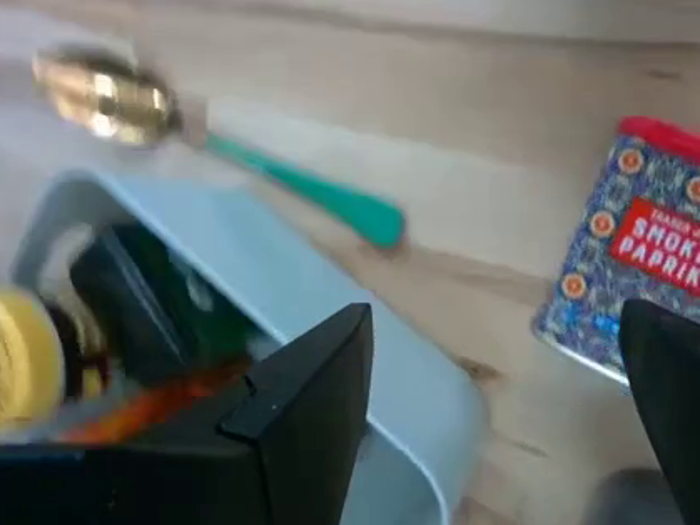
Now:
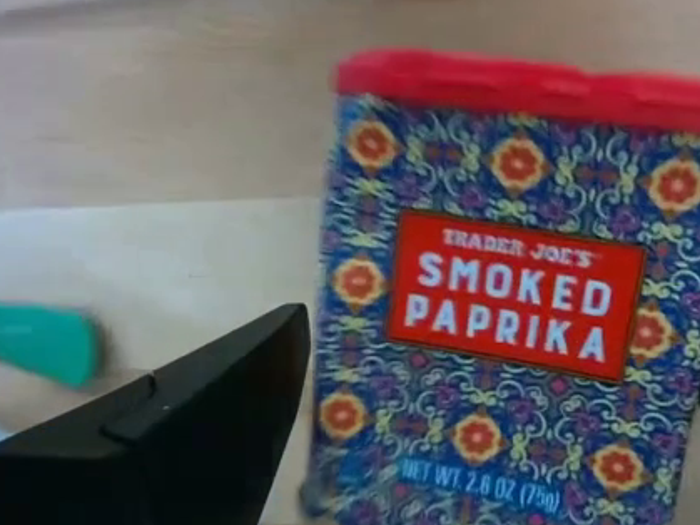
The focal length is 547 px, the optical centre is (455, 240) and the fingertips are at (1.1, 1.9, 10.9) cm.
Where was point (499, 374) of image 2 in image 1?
[658, 286]
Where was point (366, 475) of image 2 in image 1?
[576, 318]
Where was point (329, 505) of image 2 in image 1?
[554, 328]
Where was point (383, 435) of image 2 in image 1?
[591, 301]
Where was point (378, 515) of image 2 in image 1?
[577, 339]
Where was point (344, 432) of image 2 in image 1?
[573, 294]
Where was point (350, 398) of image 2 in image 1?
[580, 278]
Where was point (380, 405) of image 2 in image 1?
[594, 286]
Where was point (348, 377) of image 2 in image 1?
[583, 268]
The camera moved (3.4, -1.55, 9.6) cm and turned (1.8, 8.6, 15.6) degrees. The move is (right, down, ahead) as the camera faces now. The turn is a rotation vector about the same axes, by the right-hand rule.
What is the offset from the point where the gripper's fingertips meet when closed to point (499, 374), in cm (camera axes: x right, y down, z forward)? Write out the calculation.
Match in image 1: (658, 286)
Lens distortion: small
With the camera's turn undone = (658, 286) rotated by (-1.8, -8.6, -15.6) degrees = (577, 258)
Disparity in y = 258 - 374 = -116 px
Pixels from centre = 258 - 240 = 18 px
Depth = (focal length * move down - pixels from centre * move ahead) / disparity = (547 * (-1.55) - 18 * 9.6) / (-116) = (-847.85 - 172.8) / (-116) = -1020.65 / (-116) = 8.8 cm
Right of the camera = (x - centre x) * depth / focal length = (499 - 455) * 8.8 / 547 = 0.7 cm
Down from the camera = (y - centre y) * depth / focal length = (374 - 240) * 8.8 / 547 = 2.2 cm
From the fingertips = (right, down, depth) - fingertips = (0.7, 2.2, 8.8) - (1.1, 1.9, 10.9) = (-0.4, 0.3, -2.1) cm
If I closed now, would that point be between the fingertips? yes
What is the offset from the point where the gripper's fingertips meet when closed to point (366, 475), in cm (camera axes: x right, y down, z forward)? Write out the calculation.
Match in image 1: (576, 318)
Lens distortion: small
With the camera's turn undone = (576, 318) rotated by (-1.8, -8.6, -15.6) degrees = (512, 310)
Disparity in y = 310 - 475 = -165 px
Pixels from centre = 310 - 240 = 70 px
Depth = (focal length * move down - pixels from centre * move ahead) / disparity = (547 * (-1.55) - 70 * 9.6) / (-165) = (-847.85 - 672) / (-165) = -1519.85 / (-165) = 9.2 cm
Right of the camera = (x - centre x) * depth / focal length = (366 - 455) * 9.2 / 547 = -1.5 cm
Down from the camera = (y - centre y) * depth / focal length = (475 - 240) * 9.2 / 547 = 4.0 cm
From the fingertips = (right, down, depth) - fingertips = (-1.5, 4.0, 9.2) - (1.1, 1.9, 10.9) = (-2.6, 2.1, -1.7) cm
If I closed now, would that point be between the fingertips? maybe
